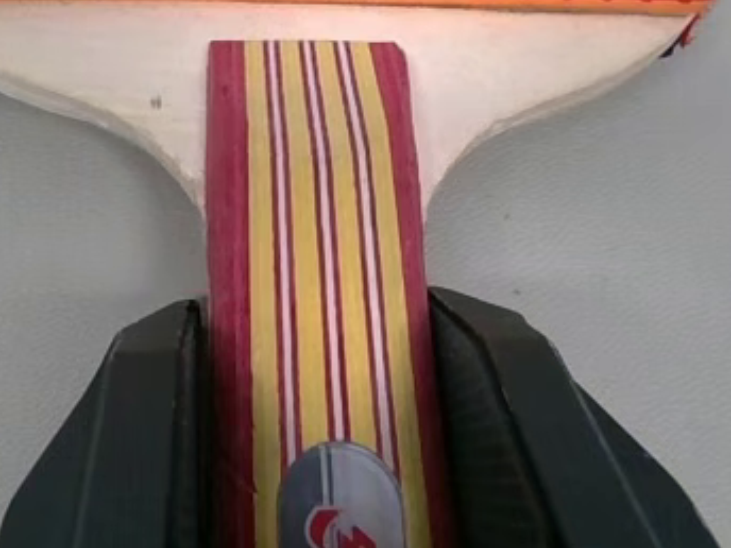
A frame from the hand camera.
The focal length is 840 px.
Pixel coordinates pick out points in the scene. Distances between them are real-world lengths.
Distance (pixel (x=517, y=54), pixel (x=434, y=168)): 0.8 inches.
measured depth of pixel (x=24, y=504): 2.4 inches.
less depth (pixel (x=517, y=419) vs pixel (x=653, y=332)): Pixel (x=517, y=419).
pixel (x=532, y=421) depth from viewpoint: 2.7 inches.
